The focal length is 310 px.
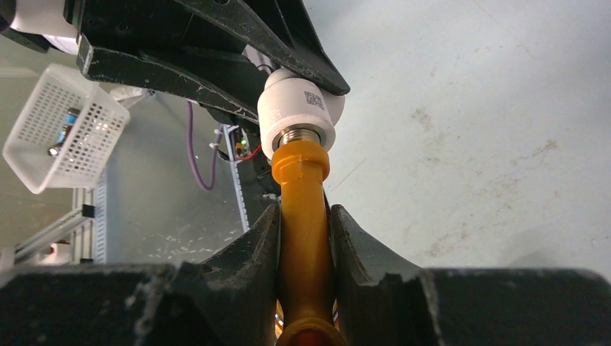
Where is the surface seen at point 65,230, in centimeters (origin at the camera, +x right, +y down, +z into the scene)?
(-54.4, 12.7, 68.7)

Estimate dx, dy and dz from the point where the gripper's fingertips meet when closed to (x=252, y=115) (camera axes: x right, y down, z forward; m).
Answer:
(-0.032, -0.052, 0.032)

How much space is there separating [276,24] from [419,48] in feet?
1.146

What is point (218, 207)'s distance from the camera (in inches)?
20.60

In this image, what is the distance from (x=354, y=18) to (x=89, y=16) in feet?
1.517

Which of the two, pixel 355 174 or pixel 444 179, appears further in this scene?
pixel 355 174

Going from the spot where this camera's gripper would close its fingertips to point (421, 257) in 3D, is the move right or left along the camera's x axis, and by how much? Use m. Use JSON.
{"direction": "right", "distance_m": 0.134}

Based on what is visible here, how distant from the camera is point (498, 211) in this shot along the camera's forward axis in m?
0.344

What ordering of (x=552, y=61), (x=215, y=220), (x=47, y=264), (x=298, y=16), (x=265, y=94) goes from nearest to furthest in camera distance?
(x=265, y=94)
(x=298, y=16)
(x=552, y=61)
(x=215, y=220)
(x=47, y=264)

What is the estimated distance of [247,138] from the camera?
0.537 meters

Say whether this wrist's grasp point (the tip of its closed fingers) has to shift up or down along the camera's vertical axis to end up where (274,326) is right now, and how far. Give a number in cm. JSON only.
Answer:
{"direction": "down", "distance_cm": 3.4}

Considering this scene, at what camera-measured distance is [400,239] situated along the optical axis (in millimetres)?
382

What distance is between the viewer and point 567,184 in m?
0.323

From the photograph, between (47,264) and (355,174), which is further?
(47,264)

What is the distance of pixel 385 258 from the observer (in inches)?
3.26

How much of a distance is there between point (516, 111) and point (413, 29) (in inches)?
7.67

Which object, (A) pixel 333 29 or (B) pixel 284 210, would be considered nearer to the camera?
(B) pixel 284 210

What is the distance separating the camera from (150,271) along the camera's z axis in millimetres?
35

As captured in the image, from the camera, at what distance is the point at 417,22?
18.20 inches

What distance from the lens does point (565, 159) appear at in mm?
331

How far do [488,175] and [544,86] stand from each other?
12.4cm

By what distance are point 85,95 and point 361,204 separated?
2.751 feet

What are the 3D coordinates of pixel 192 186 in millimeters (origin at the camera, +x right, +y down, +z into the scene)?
(-212, 24, 567)

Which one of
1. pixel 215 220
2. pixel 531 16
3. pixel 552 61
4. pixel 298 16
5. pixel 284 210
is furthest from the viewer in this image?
pixel 215 220

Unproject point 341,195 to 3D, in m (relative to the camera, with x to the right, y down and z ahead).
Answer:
(0.046, 0.031, 0.436)

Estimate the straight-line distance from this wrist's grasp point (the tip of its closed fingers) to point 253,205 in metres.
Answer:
0.353

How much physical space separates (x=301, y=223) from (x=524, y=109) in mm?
369
